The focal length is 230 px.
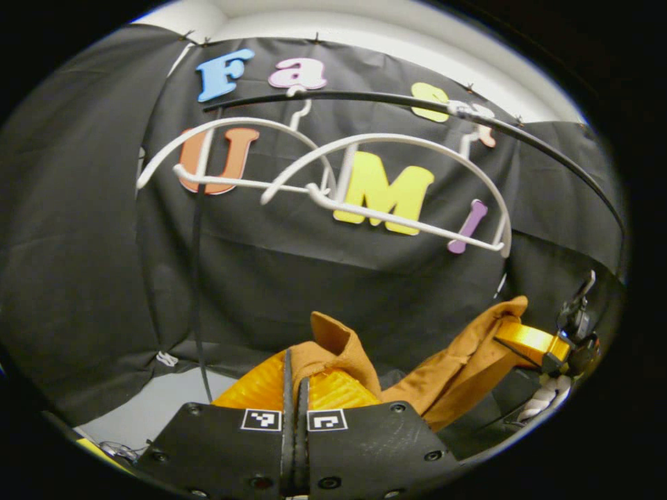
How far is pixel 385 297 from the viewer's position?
76.5 centimetres

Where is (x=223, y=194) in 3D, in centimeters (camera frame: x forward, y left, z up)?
(58.9, 32.5, 19.5)

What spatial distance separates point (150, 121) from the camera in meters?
0.47

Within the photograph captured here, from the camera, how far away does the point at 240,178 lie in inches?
25.27

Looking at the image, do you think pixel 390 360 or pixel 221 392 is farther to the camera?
pixel 390 360

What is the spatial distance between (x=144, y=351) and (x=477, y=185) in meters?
1.58

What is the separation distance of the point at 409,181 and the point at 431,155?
16.6 centimetres

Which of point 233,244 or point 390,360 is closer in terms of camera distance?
point 233,244

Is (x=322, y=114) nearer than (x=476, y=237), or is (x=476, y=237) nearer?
(x=322, y=114)

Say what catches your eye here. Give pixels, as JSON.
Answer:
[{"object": "rail", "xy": [514, 135]}, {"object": "brown garment", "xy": [445, 371]}]

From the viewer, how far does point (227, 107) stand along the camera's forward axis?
0.28 metres

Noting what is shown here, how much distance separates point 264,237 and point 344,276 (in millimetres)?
294

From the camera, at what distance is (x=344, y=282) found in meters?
0.73

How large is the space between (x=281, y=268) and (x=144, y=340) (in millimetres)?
675

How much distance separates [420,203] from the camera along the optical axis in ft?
2.38

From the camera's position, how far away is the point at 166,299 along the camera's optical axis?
2.152 feet

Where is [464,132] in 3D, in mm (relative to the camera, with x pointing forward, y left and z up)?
(689, -580, 550)

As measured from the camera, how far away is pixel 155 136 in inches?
19.85
